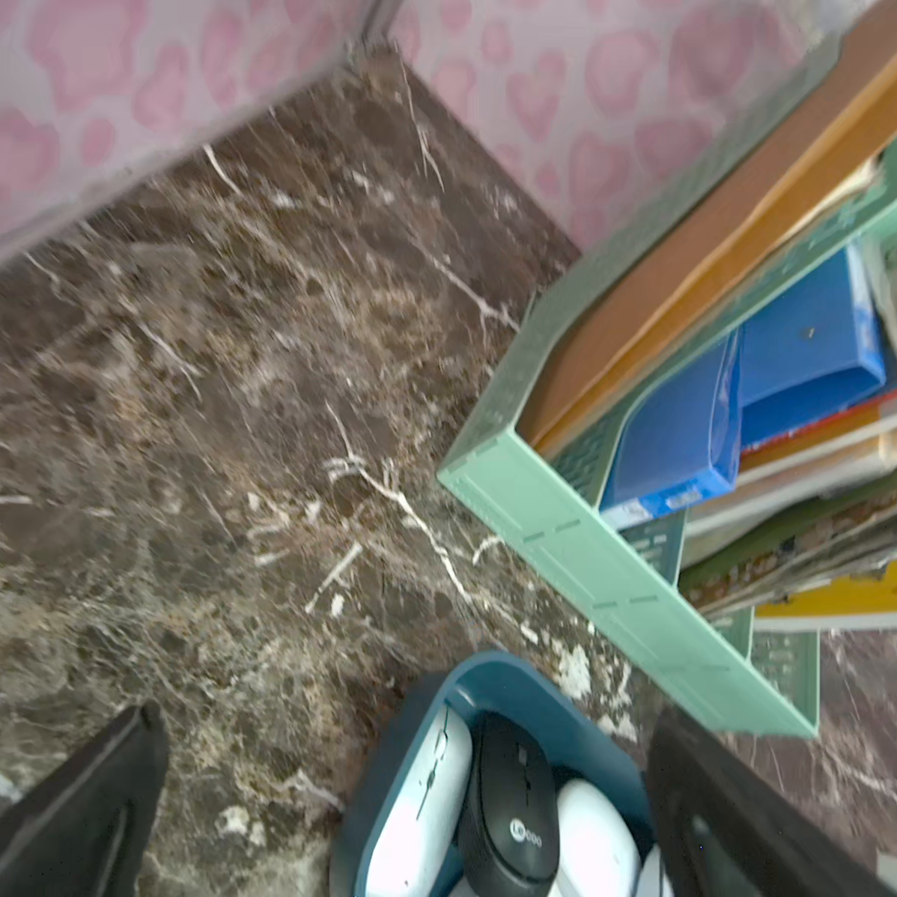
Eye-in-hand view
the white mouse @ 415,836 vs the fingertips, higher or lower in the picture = lower
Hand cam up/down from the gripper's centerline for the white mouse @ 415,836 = down
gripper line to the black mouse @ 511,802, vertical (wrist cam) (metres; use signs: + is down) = +0.206
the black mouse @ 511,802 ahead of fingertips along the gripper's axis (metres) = 0.105
